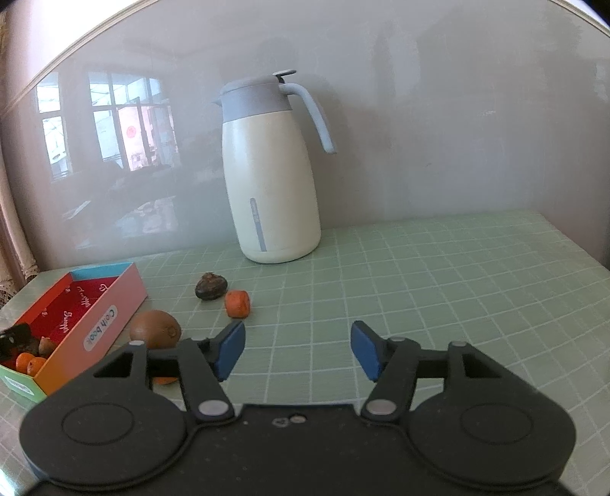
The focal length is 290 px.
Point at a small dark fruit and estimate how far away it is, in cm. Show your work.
Location: (210, 286)
Opposite edges: (207, 300), (215, 274)
Size in the image = sqrt((215 - 207)**2 + (300 - 274)**2) = 27 px
Real size ~ 3.5 cm
Depth = focal length * real size / size in the image = 290 * 3.5 / 27 = 37.6 cm
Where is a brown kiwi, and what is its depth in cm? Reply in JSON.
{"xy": [155, 327], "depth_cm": 25.4}
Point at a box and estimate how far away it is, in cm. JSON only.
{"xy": [100, 309], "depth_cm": 27.8}
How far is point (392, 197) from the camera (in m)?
0.49
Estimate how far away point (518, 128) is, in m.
0.39
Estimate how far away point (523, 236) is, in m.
0.37
